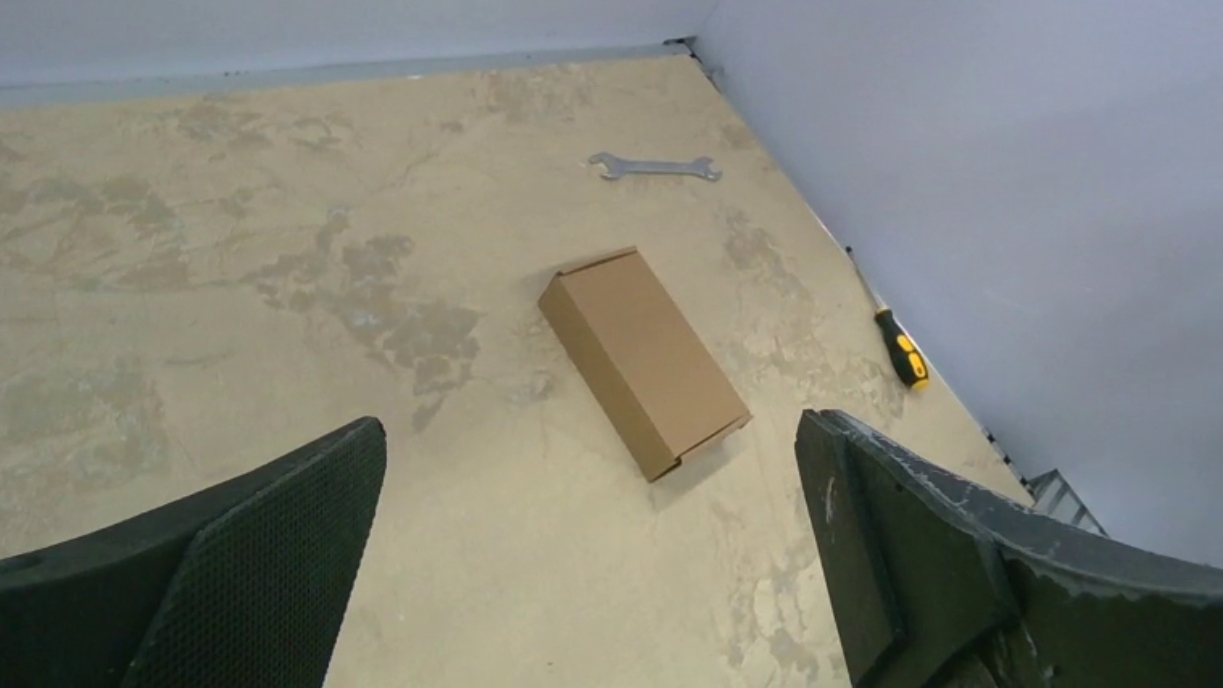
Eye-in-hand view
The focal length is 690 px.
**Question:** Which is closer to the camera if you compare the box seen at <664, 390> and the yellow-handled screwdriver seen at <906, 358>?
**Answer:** the box

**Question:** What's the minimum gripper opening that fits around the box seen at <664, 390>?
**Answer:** approximately 9.9 cm

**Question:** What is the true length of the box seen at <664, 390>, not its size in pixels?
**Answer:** approximately 17.6 cm

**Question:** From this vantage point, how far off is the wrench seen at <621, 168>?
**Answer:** approximately 74.8 cm

